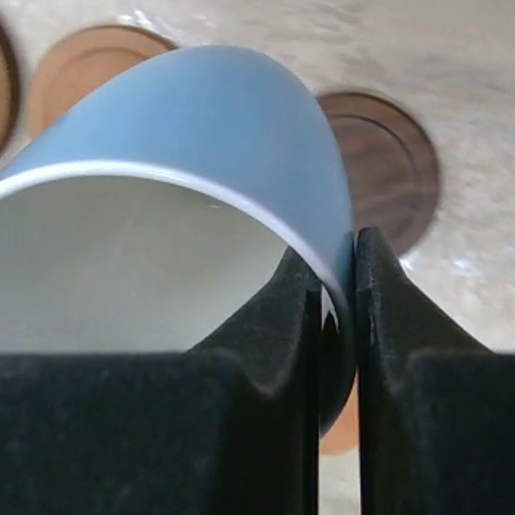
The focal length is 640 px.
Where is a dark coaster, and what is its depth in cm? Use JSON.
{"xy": [390, 155], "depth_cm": 30.1}
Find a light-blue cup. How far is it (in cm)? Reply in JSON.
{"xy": [153, 210], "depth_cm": 17.6}
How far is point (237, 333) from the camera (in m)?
0.09
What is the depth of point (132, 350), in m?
0.16
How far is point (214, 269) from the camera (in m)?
0.18
